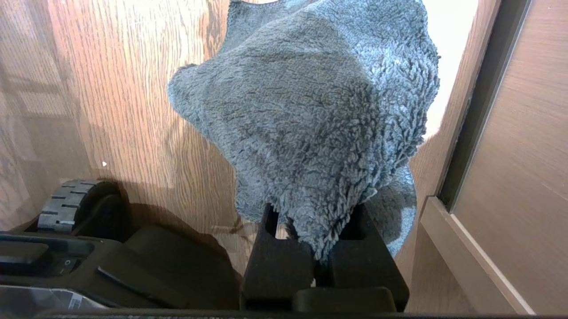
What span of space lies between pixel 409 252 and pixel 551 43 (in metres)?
0.395

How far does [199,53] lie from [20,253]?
33.0 cm

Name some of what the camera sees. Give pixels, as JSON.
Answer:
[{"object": "teal-grey cloth", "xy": [311, 110]}]

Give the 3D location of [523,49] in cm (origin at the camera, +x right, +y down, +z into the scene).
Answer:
(27.4, -13.1, 32.8)

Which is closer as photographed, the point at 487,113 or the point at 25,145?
the point at 487,113

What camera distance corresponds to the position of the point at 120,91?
1.463 feet

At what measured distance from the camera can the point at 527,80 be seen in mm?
323

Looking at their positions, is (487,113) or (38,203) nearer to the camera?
(487,113)

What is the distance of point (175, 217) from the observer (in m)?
0.549

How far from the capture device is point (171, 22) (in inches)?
15.82

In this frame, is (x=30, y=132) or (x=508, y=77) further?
(x=30, y=132)

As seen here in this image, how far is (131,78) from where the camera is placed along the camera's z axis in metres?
0.437

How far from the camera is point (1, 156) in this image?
501 millimetres

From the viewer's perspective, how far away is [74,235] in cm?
40.3

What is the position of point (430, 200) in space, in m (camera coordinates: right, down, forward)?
(0.243, 0.064, 0.483)

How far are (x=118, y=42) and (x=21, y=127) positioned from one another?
9.45 inches

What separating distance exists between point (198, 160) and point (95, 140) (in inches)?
6.99

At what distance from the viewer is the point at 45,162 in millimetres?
504
